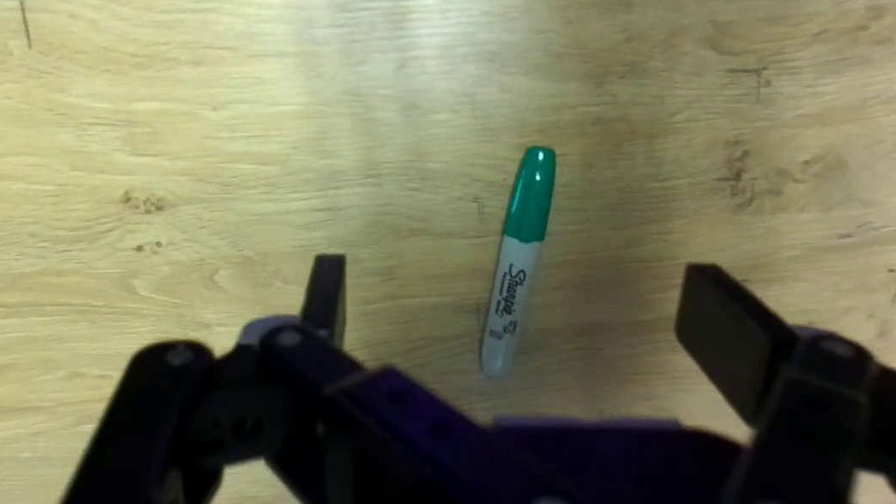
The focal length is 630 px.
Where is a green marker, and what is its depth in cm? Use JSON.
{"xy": [532, 192], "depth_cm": 33.9}
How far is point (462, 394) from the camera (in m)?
0.39
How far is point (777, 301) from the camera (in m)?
0.37
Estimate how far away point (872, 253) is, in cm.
36.2
